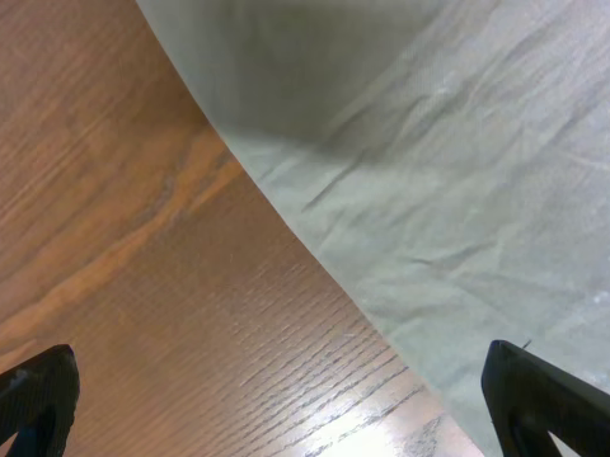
Prompt: Estimate the distance between the camera and pixel [500, 405]. Tell me briefly.
Response: The range from the camera to pixel [500, 405] is 92 millimetres.

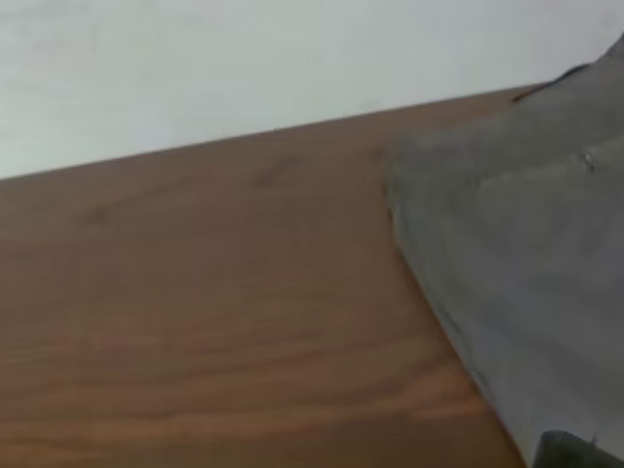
Prompt: Estimate the distance between the camera and pixel [430, 22]. Tell me briefly.
Response: The range from the camera to pixel [430, 22] is 574 millimetres.

